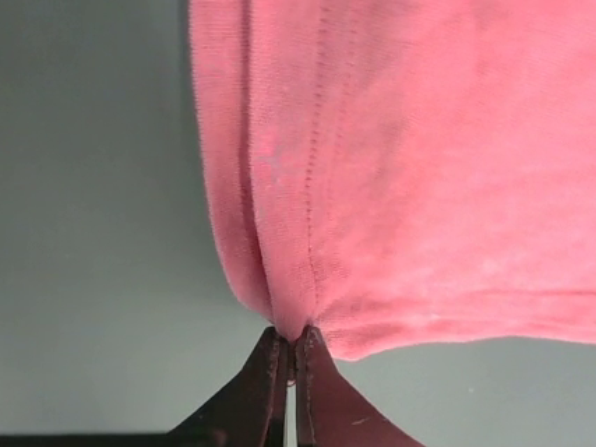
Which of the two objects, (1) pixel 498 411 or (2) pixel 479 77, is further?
(1) pixel 498 411

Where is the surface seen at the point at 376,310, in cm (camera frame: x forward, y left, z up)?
(16.0, -2.3, -2.6)

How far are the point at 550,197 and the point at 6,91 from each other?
13.3 cm

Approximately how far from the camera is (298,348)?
124mm

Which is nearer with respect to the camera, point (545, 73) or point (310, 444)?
point (310, 444)

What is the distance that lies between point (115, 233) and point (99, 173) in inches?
0.70

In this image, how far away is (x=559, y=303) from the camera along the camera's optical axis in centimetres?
16.8

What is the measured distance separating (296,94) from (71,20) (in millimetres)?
47

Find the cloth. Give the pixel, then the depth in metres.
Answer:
[464,129], 0.131 metres

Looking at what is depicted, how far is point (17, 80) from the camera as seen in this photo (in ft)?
0.375

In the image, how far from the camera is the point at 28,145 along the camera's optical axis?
123 mm

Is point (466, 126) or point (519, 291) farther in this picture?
point (519, 291)

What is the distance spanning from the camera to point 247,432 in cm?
7.7

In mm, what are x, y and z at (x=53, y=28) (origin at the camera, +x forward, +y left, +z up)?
(109, 48, 38)

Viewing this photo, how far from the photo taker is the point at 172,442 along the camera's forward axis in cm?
3.3

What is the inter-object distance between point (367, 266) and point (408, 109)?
0.045 metres

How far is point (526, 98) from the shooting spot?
0.128 meters

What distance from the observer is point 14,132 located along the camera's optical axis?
0.396 ft
